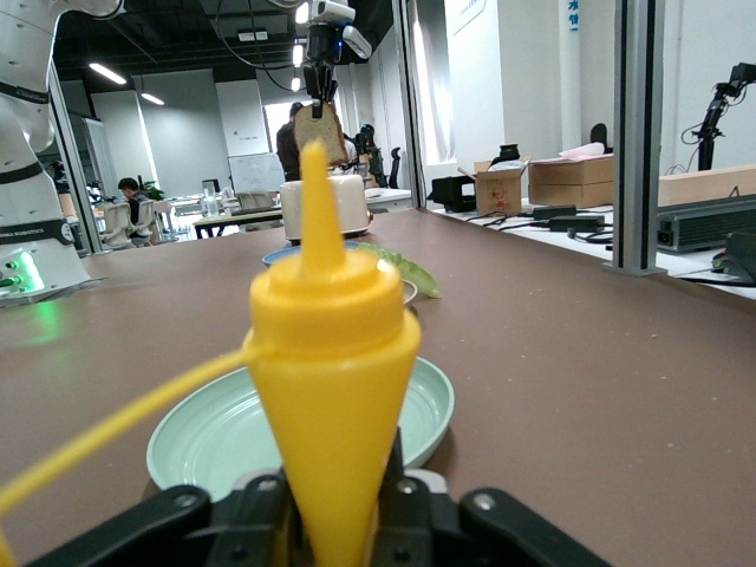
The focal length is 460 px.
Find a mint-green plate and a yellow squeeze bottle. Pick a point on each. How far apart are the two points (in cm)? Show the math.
Mint-green plate: at (214, 437), depth ≈ 31.3 cm
Yellow squeeze bottle: at (332, 343), depth ≈ 9.2 cm
Offset across the image ≈ 14.0 cm
Depth offset = 31.3 - 9.2 = 22.1 cm
Straight-line distance = √(offset across the image² + depth offset²) = √(14.0² + 22.1²) = 26.2 cm
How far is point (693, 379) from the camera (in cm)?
33.2
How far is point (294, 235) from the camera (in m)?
1.21
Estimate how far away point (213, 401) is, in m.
0.35
